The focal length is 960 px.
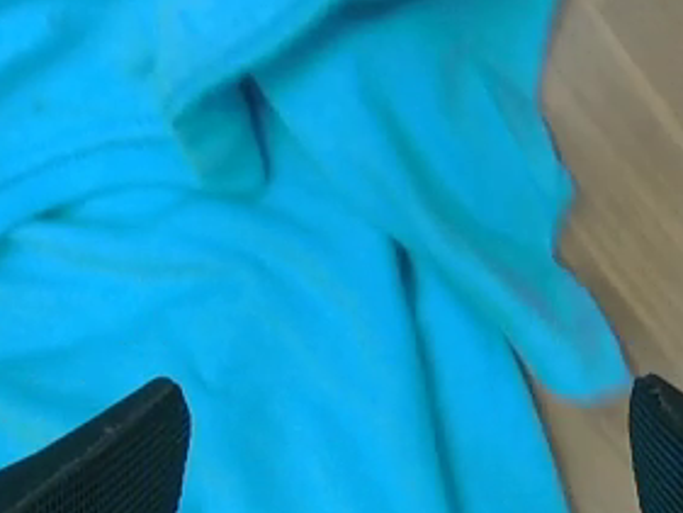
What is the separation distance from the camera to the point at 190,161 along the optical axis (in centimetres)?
28.9

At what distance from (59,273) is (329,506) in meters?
0.118

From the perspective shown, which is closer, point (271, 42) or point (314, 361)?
point (271, 42)

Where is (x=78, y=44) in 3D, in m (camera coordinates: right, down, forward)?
(-0.082, -0.066, 0.310)

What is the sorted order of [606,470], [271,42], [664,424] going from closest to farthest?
[664,424] → [271,42] → [606,470]

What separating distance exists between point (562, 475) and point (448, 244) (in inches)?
3.31

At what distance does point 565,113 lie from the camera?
0.282m

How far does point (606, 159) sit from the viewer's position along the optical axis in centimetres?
27.9

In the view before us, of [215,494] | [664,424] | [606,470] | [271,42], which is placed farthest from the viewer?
[215,494]

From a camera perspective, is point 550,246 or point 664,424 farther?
point 550,246

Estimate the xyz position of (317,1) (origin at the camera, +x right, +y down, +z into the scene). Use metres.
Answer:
(-0.006, -0.067, 0.254)

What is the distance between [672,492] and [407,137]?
16.7cm

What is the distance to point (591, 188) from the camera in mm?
281

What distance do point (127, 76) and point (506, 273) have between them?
0.448 ft

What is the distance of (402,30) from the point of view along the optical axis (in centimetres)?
26.7

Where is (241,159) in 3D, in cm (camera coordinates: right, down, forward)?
(-2.9, -2.9, 29.4)

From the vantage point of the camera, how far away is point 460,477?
29.5 centimetres

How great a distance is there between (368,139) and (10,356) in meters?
0.151

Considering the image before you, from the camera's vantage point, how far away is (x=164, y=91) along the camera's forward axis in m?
0.274

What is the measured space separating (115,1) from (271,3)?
64 millimetres

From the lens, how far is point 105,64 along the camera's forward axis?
31.2cm

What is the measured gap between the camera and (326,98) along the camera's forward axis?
27.3cm
